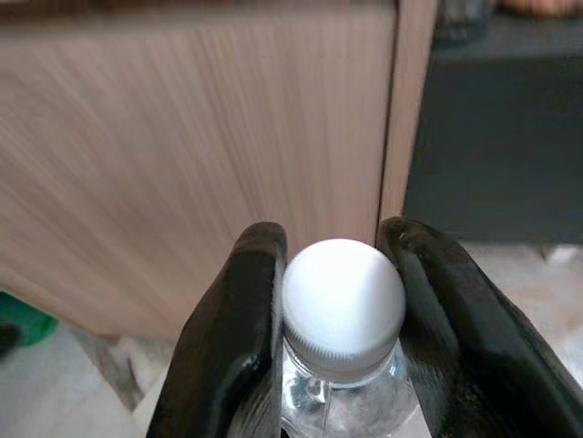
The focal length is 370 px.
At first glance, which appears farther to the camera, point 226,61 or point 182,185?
point 182,185

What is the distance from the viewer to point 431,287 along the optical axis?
2.61 inches

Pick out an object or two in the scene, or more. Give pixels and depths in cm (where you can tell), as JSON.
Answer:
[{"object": "clear plastic bottle", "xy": [338, 401]}, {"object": "white cap", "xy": [343, 297], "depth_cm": 7.6}]

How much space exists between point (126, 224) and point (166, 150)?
0.454 feet

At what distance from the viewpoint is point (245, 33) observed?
0.610 feet

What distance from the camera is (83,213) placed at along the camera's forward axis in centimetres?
35.7

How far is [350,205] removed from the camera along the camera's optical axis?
30.7 cm

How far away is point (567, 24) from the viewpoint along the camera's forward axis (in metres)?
0.379

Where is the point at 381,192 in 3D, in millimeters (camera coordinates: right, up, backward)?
(71, 17, -287)

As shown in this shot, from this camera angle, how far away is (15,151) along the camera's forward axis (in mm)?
281

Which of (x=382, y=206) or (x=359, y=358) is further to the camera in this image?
(x=382, y=206)

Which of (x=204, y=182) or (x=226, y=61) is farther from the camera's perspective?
(x=204, y=182)

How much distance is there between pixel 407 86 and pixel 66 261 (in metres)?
0.463

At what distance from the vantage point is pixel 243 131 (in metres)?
0.244

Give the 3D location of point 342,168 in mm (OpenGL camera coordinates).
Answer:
(38, 33, -267)

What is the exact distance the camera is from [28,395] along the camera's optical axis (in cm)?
84.1

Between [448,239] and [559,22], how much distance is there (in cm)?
44.0

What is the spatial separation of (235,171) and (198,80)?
8.1 cm
